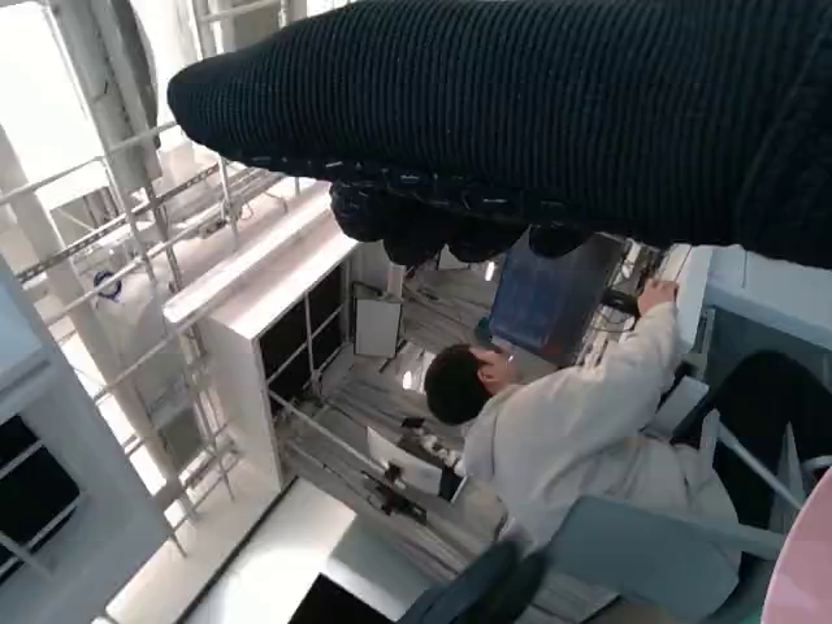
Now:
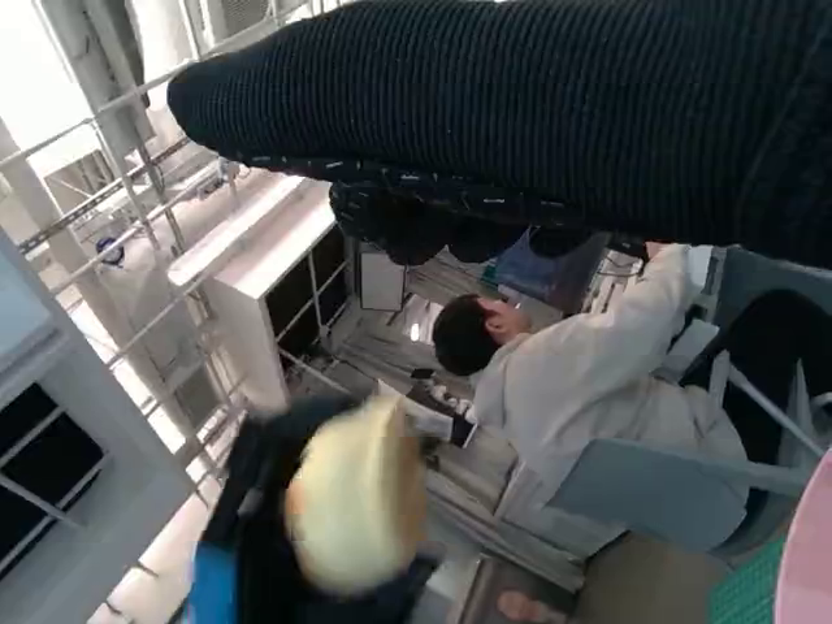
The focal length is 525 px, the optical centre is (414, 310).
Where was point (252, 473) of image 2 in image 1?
moved
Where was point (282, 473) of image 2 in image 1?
moved
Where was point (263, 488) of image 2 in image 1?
moved
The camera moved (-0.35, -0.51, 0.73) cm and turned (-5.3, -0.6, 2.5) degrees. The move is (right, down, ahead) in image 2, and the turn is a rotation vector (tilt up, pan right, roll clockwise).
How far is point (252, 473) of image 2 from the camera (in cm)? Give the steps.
Match in image 1: it moved, so can't triangulate
Depth ~ 20.4 cm
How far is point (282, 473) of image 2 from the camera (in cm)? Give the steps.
Match in image 1: it moved, so can't triangulate
Depth ~ 20.5 cm
